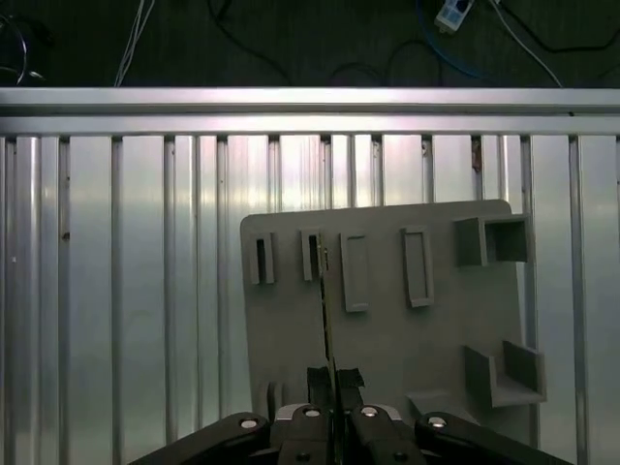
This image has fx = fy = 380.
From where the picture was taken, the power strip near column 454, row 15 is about 113.1 cm away.
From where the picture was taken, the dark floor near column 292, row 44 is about 113.3 cm away.
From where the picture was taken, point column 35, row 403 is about 28.2 cm away.
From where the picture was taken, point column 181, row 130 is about 29.1 cm away.
